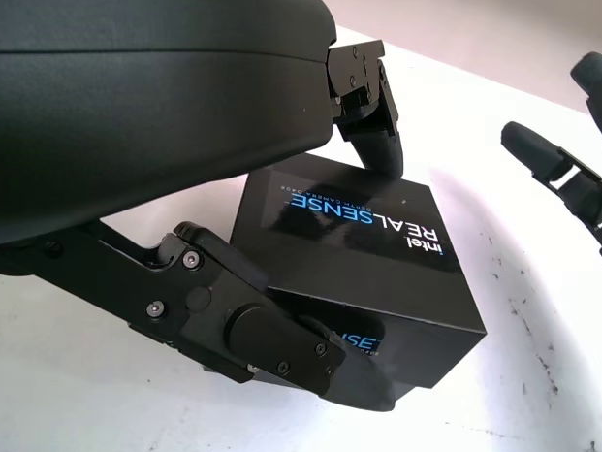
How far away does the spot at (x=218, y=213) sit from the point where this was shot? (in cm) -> ~23 cm
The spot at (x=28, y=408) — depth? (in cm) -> ~14 cm
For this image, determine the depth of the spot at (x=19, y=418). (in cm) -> ~14 cm
